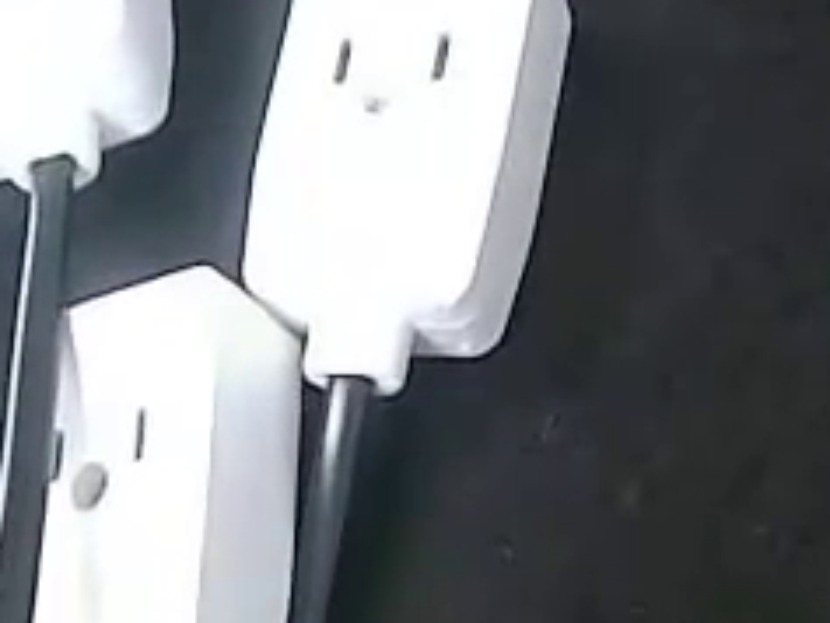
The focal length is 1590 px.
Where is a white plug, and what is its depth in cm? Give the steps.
Position in the image: (418, 71)
Opposite edges: (267, 118), (543, 168)
Apparent size = sqrt((543 - 267)^2 + (168 - 118)^2) = 280 px
True size ≈ 3.2 cm
Depth = focal length * true size / apparent size = 1590 * 3.2 / 280 = 18.2 cm
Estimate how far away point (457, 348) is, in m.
0.18
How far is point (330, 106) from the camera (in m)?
0.18
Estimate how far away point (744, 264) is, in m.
0.18
